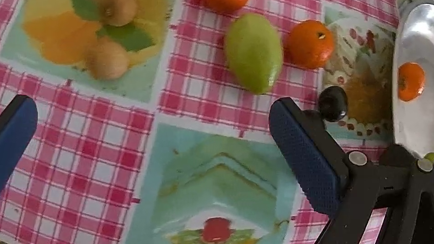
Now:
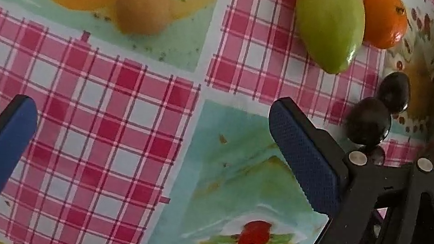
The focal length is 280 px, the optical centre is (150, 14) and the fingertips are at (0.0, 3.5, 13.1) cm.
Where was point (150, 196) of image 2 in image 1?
[124, 197]
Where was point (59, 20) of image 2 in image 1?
[50, 71]
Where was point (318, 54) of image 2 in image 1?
[245, 82]
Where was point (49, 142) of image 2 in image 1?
[47, 160]
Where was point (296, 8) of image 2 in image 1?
[224, 49]
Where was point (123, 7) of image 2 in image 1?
[93, 60]
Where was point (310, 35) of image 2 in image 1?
[237, 68]
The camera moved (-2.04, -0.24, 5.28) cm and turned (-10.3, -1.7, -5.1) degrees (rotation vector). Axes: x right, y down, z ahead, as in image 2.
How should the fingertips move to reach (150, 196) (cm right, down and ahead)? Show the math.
Same point in image 1: (124, 197)
Lens distortion: too large to triangulate
Estimated depth ≈ 11.4 cm
Right of the camera ≈ 0.0 cm
Down from the camera ≈ 8.7 cm
From the fingertips = (right, down, depth) − fingertips = (0.0, 8.7, 11.4) − (0.0, 3.5, 13.1) = (0.0, 5.2, -1.7) cm
Between the fingers? no
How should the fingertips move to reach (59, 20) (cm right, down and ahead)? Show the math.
Same point in image 1: (50, 71)
Lens distortion: small
Without the rotation = (50, 71) rotated by (10.3, 1.7, 5.1) degrees = (59, 11)
Shift in y = 11 − 20 = -9 px, too small to triangulate
Estimated depth ≈ 13.2 cm
Right of the camera = (x − centre x) × depth / focal length = (59 − 150) × 13.2 / 280 = -4.3 cm
Down from the camera = (y − centre y) × depth / focal length = (20 − 14) × 13.2 / 280 = 0.3 cm
From the fingertips = (right, down, depth) − fingertips = (-4.3, 0.3, 13.2) − (0.0, 3.5, 13.1) = (-4.3, -3.2, 0.1) cm
Between the fingers? no
